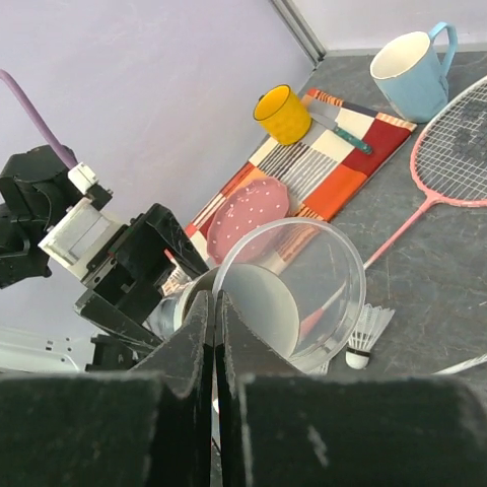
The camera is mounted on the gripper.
Can you tell whether the blue mug is broader than 0.18 m?
=> No.
From where this photo was taken, how far away is the shuttlecock located at (373, 320) (meters)?
=> Estimated at 0.466 m.
